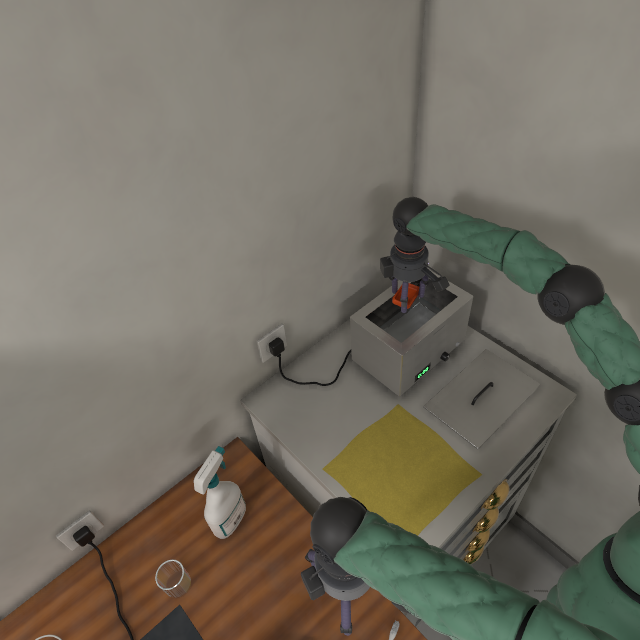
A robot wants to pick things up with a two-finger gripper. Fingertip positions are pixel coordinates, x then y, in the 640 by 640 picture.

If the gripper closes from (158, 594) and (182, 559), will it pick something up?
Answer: Yes

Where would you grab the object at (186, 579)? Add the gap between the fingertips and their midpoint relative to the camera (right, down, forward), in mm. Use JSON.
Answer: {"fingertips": [[158, 593], [188, 564]], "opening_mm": 83, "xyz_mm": [-330, 583, 1198]}

